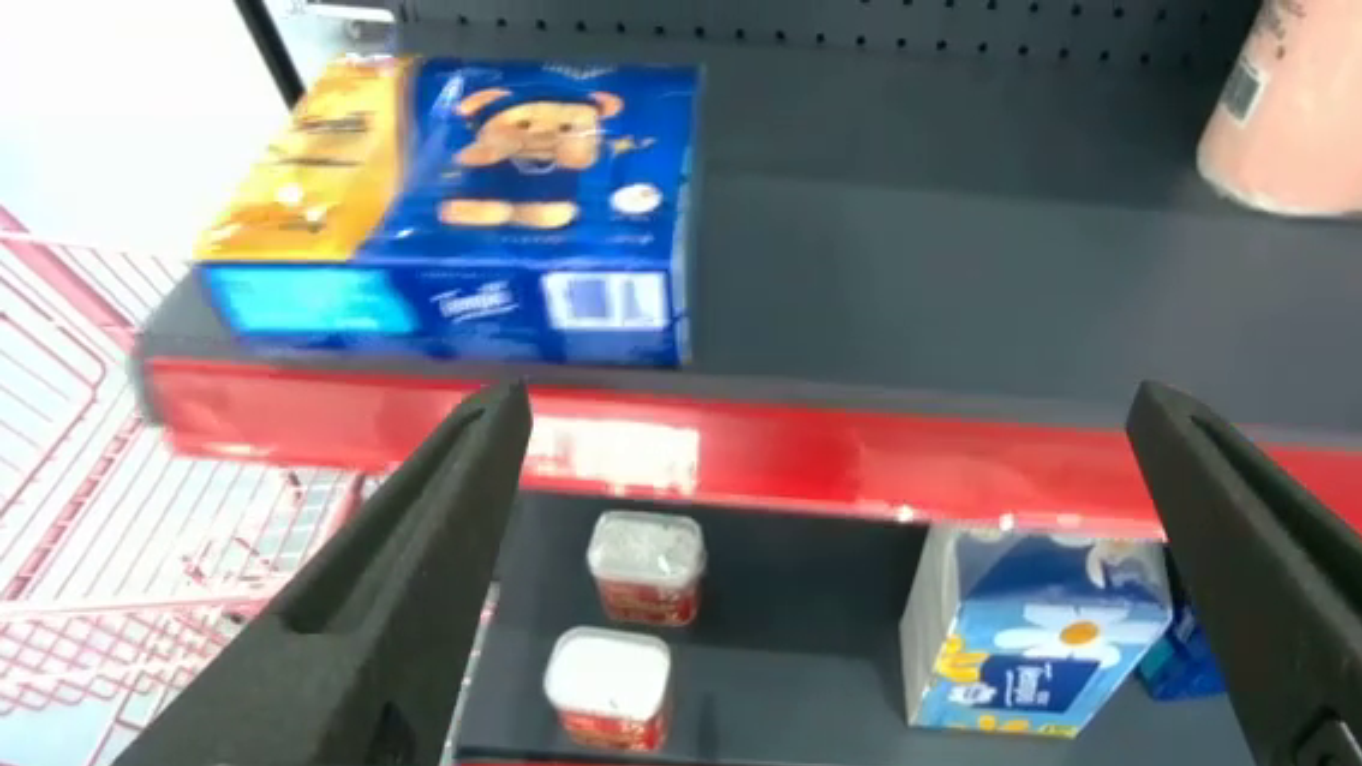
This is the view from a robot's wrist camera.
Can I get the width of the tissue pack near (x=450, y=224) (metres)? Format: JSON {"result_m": 0.152}
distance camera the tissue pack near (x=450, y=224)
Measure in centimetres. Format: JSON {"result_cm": 25.5}
